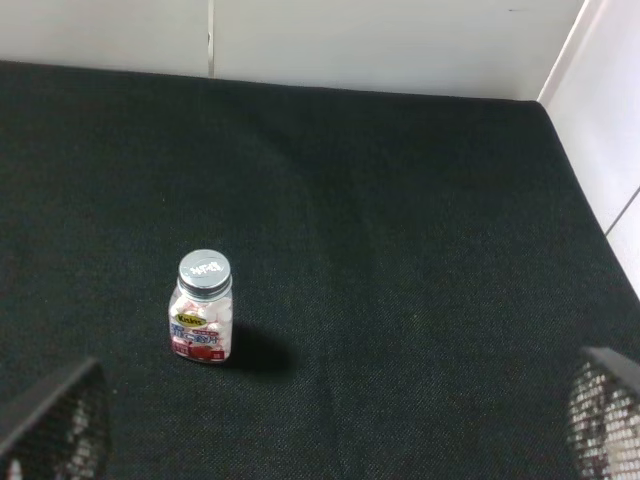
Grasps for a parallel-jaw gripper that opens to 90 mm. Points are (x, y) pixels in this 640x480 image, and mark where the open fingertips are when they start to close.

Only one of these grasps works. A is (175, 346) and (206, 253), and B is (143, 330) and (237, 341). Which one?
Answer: A

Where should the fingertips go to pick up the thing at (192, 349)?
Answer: [[159, 318], [242, 284]]

